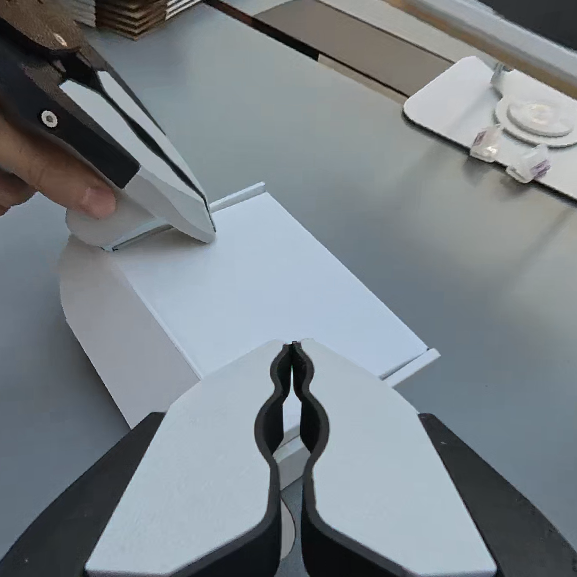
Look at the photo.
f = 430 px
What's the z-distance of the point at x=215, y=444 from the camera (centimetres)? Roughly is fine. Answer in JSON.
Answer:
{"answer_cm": 8}
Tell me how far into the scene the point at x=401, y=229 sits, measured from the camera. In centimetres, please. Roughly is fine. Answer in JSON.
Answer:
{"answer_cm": 35}
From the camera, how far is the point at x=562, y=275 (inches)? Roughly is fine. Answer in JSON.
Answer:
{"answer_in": 13}
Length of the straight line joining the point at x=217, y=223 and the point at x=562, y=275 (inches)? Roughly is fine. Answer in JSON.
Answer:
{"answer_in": 10}
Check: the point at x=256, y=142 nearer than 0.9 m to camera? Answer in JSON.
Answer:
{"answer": true}
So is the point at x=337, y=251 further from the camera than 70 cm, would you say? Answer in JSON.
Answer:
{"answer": false}
